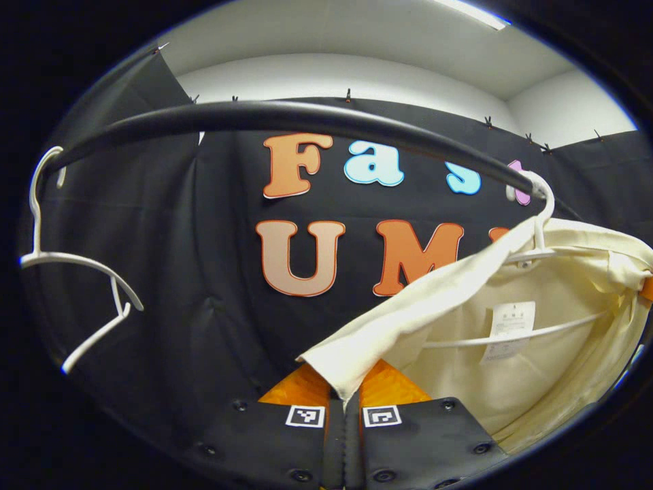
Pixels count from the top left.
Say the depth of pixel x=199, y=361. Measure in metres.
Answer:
0.588 metres
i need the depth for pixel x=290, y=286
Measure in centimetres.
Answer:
78.0 centimetres
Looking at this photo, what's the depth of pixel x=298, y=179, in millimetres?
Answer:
754 millimetres
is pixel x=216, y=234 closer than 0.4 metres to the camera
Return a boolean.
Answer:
false
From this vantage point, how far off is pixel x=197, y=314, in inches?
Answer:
26.3 inches
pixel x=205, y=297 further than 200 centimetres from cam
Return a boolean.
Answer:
false
